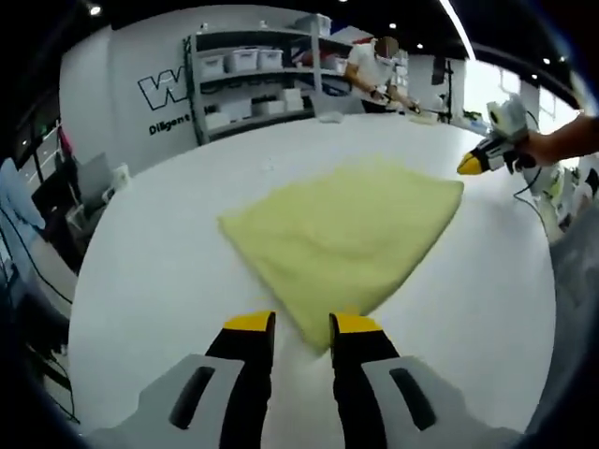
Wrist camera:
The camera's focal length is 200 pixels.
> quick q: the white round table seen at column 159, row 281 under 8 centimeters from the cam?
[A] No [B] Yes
A
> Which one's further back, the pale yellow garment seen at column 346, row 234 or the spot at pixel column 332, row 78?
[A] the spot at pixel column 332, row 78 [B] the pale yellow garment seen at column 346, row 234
A
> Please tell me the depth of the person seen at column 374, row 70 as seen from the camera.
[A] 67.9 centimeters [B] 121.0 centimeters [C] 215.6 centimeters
B
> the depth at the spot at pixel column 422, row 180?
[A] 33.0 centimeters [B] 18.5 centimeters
A
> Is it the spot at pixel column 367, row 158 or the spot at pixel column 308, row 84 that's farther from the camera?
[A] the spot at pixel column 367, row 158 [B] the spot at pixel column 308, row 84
B
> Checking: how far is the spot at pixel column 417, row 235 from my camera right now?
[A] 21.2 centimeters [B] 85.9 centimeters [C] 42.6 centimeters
A
